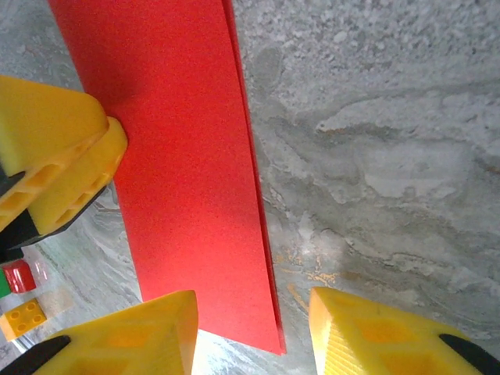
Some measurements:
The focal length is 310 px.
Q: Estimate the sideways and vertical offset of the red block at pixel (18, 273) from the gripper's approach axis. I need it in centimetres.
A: left: 25.8 centimetres; down: 15.6 centimetres
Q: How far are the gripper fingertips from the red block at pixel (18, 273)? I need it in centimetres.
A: 35.8 centimetres
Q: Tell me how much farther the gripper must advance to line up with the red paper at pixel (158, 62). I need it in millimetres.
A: 59 millimetres
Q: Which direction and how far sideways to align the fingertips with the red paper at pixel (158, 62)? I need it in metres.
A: left: 0.037 metres
